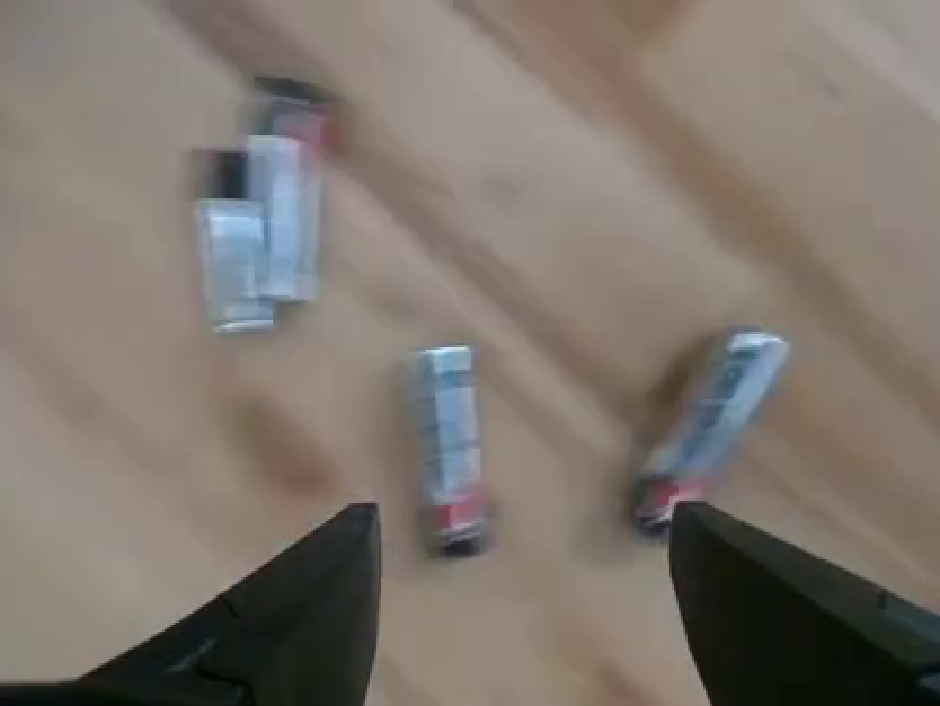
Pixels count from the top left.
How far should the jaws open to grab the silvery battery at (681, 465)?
Around 1.3 cm
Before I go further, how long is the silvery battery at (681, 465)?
Around 5.2 cm
